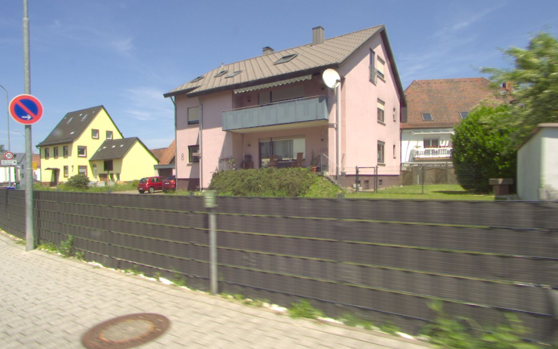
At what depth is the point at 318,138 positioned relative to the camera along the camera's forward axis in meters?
19.8

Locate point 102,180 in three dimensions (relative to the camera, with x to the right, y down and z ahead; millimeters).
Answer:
(-24430, 799, 45886)

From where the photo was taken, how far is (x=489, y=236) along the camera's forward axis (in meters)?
2.70

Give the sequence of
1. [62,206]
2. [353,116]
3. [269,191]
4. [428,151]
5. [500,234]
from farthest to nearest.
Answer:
[428,151], [353,116], [269,191], [62,206], [500,234]

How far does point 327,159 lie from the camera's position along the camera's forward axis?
64.0 feet

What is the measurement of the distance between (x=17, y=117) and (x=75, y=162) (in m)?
48.8

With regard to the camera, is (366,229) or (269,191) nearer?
(366,229)

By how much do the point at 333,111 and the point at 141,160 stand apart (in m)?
39.2

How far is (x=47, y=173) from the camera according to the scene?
53.1 meters

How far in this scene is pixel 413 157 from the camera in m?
40.0

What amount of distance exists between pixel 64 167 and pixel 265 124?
4433cm

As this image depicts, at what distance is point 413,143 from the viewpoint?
40.0m

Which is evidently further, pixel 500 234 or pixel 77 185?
pixel 77 185

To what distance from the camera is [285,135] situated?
2099 cm

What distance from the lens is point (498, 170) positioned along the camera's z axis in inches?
549

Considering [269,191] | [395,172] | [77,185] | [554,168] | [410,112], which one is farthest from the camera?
[410,112]

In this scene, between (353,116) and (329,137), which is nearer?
(329,137)

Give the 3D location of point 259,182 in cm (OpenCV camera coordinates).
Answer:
(-99, 41, 1703)

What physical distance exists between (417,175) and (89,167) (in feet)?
150

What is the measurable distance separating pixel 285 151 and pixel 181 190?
26.7 feet

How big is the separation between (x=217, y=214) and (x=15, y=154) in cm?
2969

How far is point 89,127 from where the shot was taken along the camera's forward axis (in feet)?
166

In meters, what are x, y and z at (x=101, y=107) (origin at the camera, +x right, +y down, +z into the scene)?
(-27.74, -10.05, 52.33)
